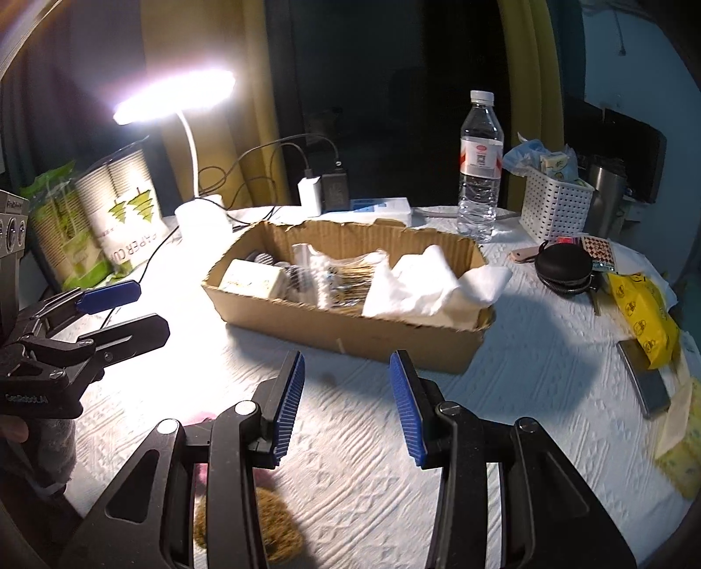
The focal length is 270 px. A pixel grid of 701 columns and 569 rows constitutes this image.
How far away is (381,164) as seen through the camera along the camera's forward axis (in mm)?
797

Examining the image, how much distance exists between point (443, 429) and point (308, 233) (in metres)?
0.276

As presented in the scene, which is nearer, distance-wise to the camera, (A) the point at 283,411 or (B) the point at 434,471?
(A) the point at 283,411

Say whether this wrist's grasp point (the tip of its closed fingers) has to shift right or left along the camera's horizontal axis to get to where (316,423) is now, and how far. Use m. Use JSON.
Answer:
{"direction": "left", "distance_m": 0.025}

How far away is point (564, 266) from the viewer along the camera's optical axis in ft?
0.812

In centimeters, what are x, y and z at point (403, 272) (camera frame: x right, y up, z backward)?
(5.1, 1.2, -24.2)

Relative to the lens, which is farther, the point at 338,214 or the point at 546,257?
the point at 338,214

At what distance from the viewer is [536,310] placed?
25.4cm

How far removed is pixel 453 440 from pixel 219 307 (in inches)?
9.91

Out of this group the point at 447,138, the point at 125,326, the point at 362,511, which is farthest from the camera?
the point at 447,138

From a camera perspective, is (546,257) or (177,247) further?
(177,247)

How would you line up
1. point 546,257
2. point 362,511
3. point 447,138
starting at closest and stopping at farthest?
point 362,511, point 546,257, point 447,138

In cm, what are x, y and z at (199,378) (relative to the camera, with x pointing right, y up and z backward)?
(-14.6, -9.1, -22.6)

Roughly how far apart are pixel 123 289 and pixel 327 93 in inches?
30.05

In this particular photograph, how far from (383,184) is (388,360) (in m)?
0.737

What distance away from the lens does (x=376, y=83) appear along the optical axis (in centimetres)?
63.9

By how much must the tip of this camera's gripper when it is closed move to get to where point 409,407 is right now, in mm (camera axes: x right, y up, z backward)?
(19, -4, 48)

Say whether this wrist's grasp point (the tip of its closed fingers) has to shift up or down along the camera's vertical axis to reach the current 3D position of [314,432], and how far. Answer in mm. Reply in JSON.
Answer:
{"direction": "down", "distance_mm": 76}

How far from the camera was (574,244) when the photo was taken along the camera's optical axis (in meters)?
0.291

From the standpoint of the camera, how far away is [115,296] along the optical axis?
15.6 centimetres

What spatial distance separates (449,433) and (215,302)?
0.807 feet

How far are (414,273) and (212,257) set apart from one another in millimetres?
326

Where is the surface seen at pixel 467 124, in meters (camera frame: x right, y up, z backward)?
(0.161, 0.218, -0.289)

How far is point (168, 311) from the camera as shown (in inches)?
11.92

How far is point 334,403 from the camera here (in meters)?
0.205

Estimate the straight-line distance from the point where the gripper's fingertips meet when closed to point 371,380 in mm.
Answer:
102

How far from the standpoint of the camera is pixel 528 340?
22.6 centimetres
